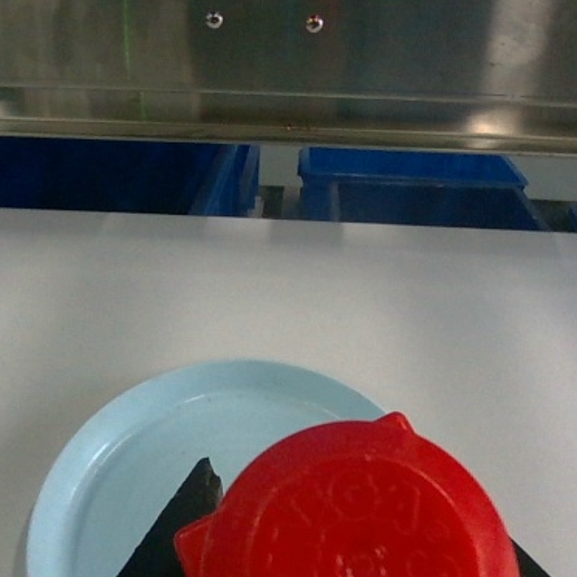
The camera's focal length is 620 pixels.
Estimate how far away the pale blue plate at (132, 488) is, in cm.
30.4
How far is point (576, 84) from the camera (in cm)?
36.6
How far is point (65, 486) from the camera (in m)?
0.286
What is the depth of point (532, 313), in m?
0.412
